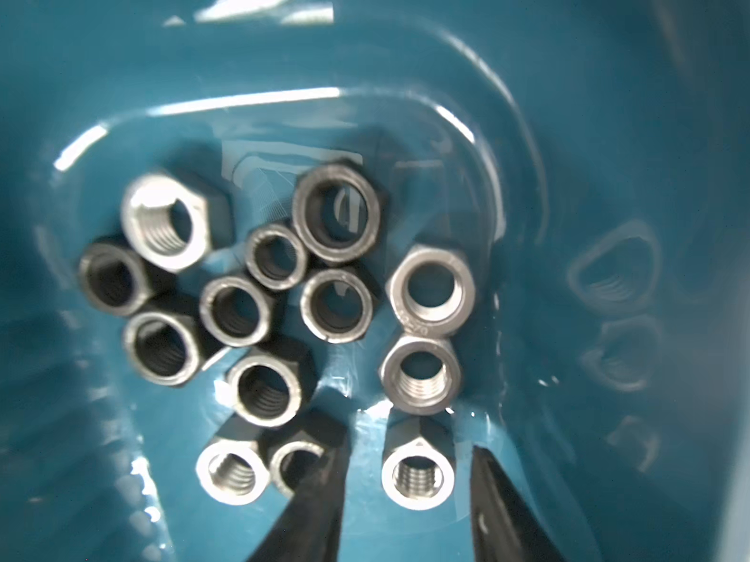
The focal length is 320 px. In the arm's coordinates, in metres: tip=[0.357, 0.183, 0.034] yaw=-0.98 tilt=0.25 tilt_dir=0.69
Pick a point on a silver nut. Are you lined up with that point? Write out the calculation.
Silver nut: pixel (416, 473)
Spot straight below the gripper: (413, 458)
Offset right in the image ≈ 0.001 m
Offset up in the image ≈ -0.010 m
Image right, in the arm's axes = (cos(yaw), sin(yaw)) = (cos(-0.98), sin(-0.98)) = (0.557, -0.830)
Image up, in the arm's axes = (-sin(yaw), cos(yaw)) = (0.830, 0.557)
Move = offset right × image right + offset up × image up = 0.001 × (0.557, -0.830) + (-0.010) × (0.830, 0.557) = (-0.008, -0.006) m
Goal = tip + move = (0.357, 0.183) + (-0.008, -0.006) = (0.349, 0.177) m
Distance to move = √((-0.008)² + (-0.006)²) = 0.010 m
Lined up (within 0.02 m)? 0.010 < 0.02, so yes
